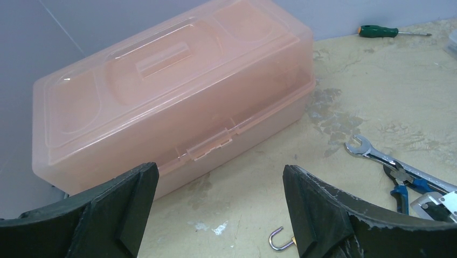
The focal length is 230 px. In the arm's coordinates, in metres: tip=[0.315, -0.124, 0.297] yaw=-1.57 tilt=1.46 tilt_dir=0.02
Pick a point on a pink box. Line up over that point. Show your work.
Pink box: at (173, 99)
Where the gripper would land: (256, 244)
Error right in the picture ≈ -0.077 m
Error up in the picture ≈ 0.134 m
Picture right, in the arm's axes = (cos(yaw), sin(yaw)) = (cos(-1.57), sin(-1.57)) = (0.001, -1.000)
Picture up, in the arm's axes = (-sin(yaw), cos(yaw)) = (1.000, 0.001)
Move = error right × picture right + error up × picture up = -0.077 × (0.001, -1.000) + 0.134 × (1.000, 0.001) = (0.134, 0.077) m
Goal = tip + move = (0.315, -0.124) + (0.134, 0.077) = (0.449, -0.047) m
Distance to move = √(0.134² + 0.077²) = 0.155 m
Lined up before the move (within 0.02 m)? 0.155 ≥ 0.02, so no
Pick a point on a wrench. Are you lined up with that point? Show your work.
Wrench: at (364, 151)
Where the gripper would land: (256, 244)
Error right in the picture ≈ 0.207 m
Error up in the picture ≈ 0.145 m
Picture right, in the arm's axes = (cos(yaw), sin(yaw)) = (cos(-1.57), sin(-1.57)) = (0.001, -1.000)
Picture up, in the arm's axes = (-sin(yaw), cos(yaw)) = (1.000, 0.001)
Move = error right × picture right + error up × picture up = 0.207 × (0.001, -1.000) + 0.145 × (1.000, 0.001) = (0.145, -0.207) m
Goal = tip + move = (0.315, -0.124) + (0.145, -0.207) = (0.460, -0.331) m
Distance to move = √(0.145² + (-0.207)²) = 0.253 m
Lined up (within 0.02 m)? 0.253 ≥ 0.02, so no
